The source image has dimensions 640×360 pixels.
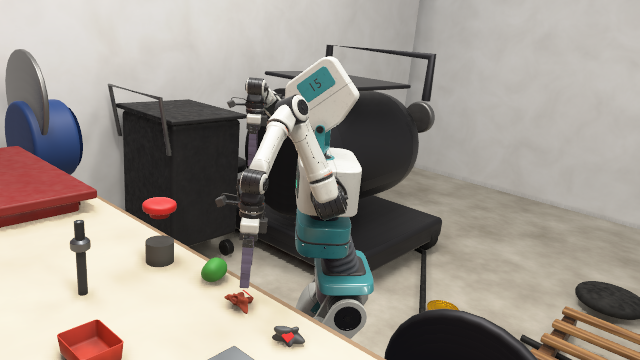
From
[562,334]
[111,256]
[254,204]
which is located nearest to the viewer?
[254,204]

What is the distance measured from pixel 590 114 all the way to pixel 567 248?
5.410 ft

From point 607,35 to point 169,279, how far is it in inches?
202.24

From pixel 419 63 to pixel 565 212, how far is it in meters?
2.531

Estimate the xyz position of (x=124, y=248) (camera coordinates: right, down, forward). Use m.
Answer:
(-0.669, 0.234, 1.686)

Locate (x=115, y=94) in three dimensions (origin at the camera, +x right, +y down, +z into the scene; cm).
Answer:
(-141.6, -59.2, 341.0)

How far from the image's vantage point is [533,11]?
211.96 inches

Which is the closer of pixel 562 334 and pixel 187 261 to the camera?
pixel 187 261

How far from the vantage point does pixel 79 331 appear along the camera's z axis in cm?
117.6

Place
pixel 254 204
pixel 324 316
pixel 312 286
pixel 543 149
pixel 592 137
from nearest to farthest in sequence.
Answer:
pixel 254 204 < pixel 324 316 < pixel 312 286 < pixel 592 137 < pixel 543 149

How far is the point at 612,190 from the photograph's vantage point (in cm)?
517.5

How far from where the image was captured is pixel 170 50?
3642 mm

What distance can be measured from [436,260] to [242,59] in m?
2.311

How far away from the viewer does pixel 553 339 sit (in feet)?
8.925

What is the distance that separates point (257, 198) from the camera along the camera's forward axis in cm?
128.5

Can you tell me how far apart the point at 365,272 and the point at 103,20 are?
8.269ft

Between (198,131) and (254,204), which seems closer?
(254,204)

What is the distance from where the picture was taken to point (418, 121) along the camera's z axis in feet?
13.313

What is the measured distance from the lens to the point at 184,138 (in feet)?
10.117

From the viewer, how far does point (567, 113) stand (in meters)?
5.333

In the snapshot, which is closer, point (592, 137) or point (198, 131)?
point (198, 131)

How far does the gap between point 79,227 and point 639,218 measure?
5.424 meters

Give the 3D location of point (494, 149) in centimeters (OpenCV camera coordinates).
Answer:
(209.9, -36.7, 592.3)
